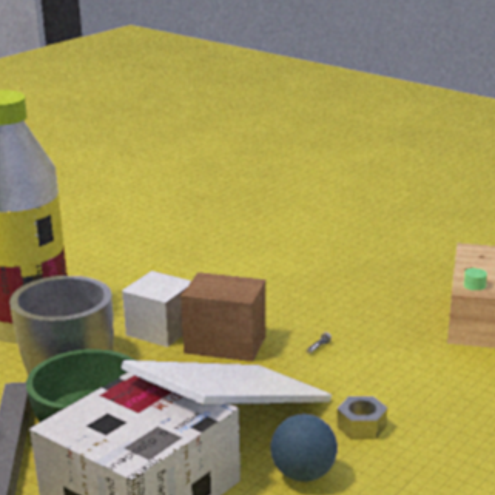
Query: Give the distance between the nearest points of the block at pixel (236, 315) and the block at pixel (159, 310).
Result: Approx. 5mm.
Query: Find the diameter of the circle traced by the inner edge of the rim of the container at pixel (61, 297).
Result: Approx. 52mm.
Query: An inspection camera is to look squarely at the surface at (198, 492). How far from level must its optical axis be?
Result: Approx. 0°.
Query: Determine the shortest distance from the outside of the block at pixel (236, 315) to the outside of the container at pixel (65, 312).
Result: Approx. 43mm.
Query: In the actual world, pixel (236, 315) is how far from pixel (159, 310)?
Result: Approx. 55mm.
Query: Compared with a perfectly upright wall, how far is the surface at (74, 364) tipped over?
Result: Approx. 7°.
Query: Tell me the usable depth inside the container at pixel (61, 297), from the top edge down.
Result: Approx. 43mm.
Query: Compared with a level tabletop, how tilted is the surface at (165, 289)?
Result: Approx. 1°.
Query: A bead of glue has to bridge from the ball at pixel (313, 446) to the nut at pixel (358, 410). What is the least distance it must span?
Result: Approx. 25mm.
